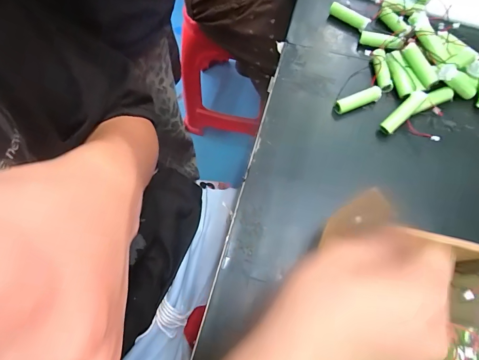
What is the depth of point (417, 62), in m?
0.323
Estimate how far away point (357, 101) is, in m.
0.324
